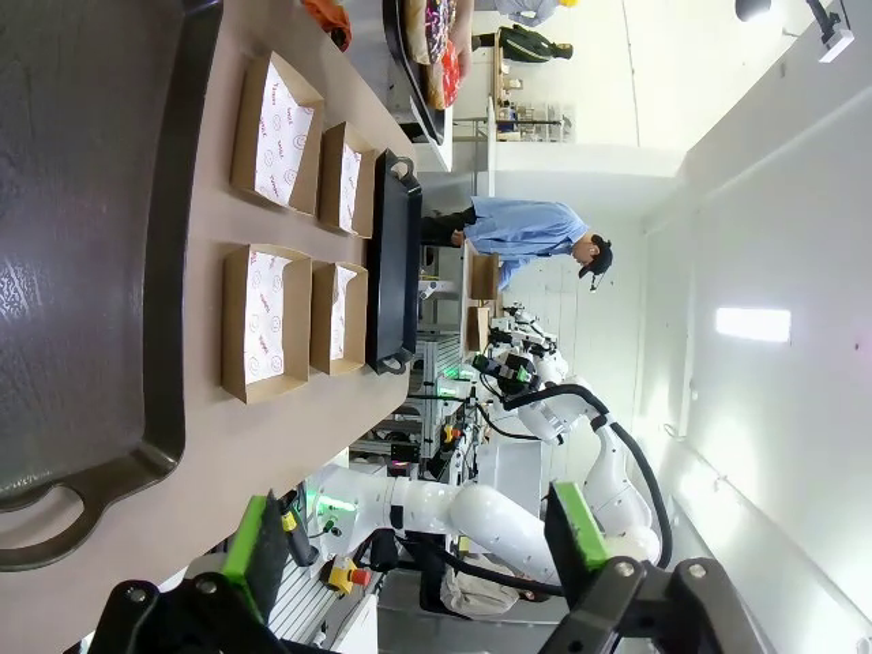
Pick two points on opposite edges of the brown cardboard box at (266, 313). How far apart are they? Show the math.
Physical span ≈ 15.6 cm
Edges: (265, 398), (268, 246)
Span in pixels = √((268 − 265)² + (398 − 246)²) = 152 px
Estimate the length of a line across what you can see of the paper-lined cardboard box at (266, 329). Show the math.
Physical span ≈ 15.6 cm
Edges: (265, 398), (268, 246)
Span in pixels = √((268 − 265)² + (398 − 246)²) = 152 px
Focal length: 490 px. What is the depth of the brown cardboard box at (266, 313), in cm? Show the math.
Depth = focal length × physical span / span in pixels = 490 × 15.6 / 152 = 50.3 cm
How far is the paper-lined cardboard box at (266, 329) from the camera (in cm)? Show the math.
Depth = focal length × physical span / span in pixels = 490 × 15.6 / 152 = 50.3 cm
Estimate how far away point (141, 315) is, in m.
0.315
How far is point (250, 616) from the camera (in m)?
0.084
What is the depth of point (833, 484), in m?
1.775
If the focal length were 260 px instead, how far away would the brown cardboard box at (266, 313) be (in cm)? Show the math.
Depth = focal length × physical span / span in pixels = 260 × 15.6 / 152 = 26.7 cm
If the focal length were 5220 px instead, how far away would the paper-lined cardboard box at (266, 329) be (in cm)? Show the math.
Depth = focal length × physical span / span in pixels = 5220 × 15.6 / 152 = 535.7 cm
